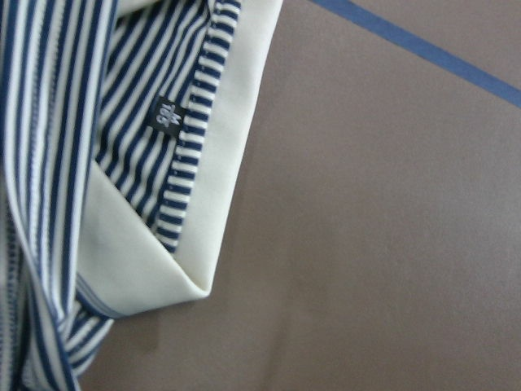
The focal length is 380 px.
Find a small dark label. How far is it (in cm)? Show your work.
Pixel: (167, 117)
Endpoints: (153, 110), (182, 122)
Size in the image = √((182 - 153)² + (122 - 110)²) = 31 px
True size ≈ 1.3 cm
Depth = focal length × true size / size in the image = 380 × 1.3 / 31 = 15.9 cm
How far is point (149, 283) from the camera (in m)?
0.16
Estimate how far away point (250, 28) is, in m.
0.17
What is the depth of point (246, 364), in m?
0.18
